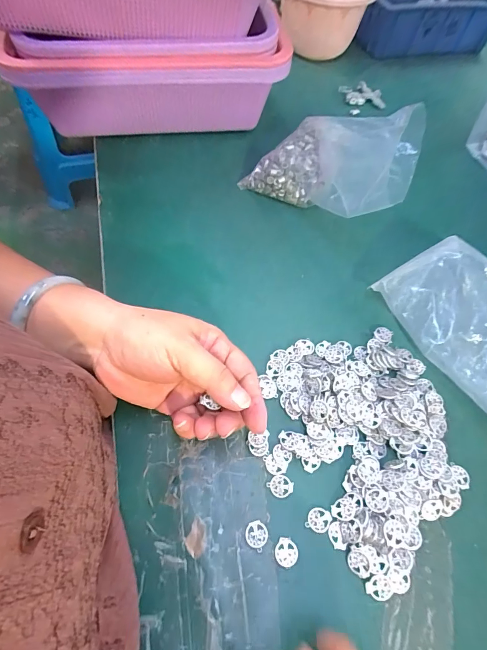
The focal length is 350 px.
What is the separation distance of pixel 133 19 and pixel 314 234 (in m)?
0.264

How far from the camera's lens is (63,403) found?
0.172 m

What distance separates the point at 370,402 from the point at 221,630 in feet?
0.585

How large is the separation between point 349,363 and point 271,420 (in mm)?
84

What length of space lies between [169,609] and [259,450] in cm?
10.9

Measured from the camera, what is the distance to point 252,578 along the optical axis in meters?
0.223

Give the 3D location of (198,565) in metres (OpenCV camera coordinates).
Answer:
(-0.029, 0.153, 0.223)

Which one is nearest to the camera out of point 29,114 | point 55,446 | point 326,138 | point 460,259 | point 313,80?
point 55,446

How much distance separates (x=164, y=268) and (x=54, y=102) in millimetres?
226

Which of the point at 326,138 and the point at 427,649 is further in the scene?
the point at 326,138

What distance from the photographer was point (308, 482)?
0.831ft

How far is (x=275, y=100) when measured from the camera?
508mm

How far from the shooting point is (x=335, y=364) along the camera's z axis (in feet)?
0.966

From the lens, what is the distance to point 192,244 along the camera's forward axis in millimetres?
367

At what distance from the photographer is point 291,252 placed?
0.363m

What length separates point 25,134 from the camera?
1.524 m

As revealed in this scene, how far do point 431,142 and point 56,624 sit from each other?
606mm

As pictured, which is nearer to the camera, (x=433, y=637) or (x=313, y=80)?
(x=433, y=637)

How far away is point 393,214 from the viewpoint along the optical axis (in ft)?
1.310

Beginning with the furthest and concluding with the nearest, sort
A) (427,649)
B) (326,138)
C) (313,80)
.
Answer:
(313,80) → (326,138) → (427,649)

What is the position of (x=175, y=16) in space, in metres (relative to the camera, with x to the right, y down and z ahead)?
(-0.064, -0.290, 0.328)

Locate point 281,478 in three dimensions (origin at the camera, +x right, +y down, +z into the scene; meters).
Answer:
(0.027, 0.111, 0.253)

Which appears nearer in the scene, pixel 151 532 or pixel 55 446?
pixel 55 446
